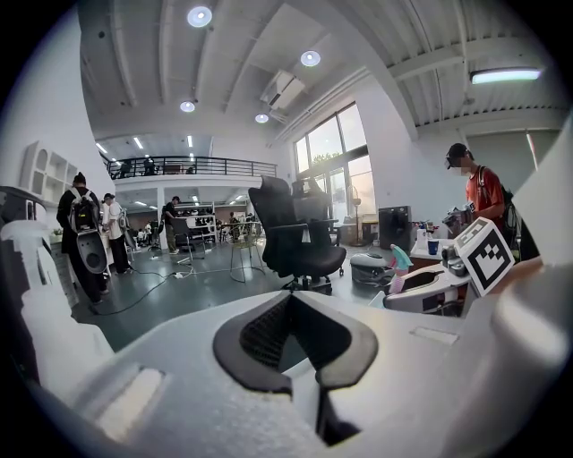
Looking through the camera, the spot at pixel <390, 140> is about 8 feet away.
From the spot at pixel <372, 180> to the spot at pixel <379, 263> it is 9 feet.
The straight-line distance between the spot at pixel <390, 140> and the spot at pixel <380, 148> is 1 foot.
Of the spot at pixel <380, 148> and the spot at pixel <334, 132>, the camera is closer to the spot at pixel <380, 148>.
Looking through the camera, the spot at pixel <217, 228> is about 17 feet away.
